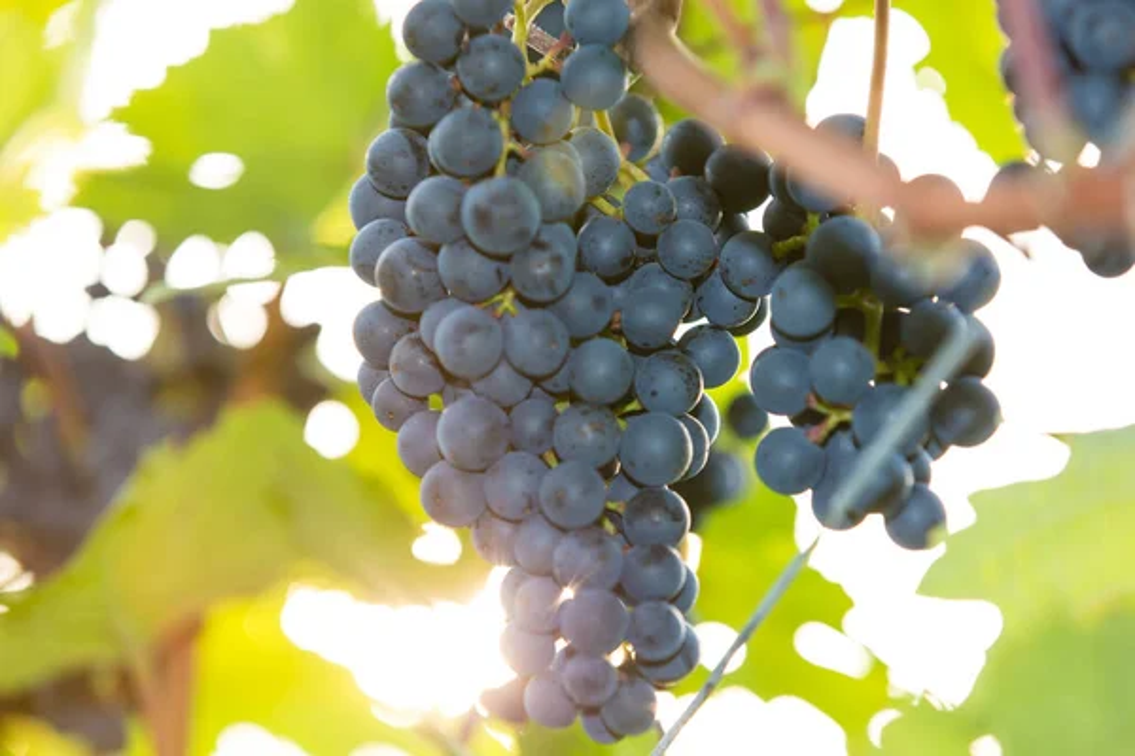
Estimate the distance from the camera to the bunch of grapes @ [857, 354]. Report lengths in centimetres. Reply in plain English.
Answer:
I'd say 36.0 centimetres.
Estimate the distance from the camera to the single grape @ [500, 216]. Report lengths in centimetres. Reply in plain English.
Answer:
I'd say 34.8 centimetres.
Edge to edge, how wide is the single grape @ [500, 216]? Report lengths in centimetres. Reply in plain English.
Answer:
About 1.5 centimetres, judging by the image.
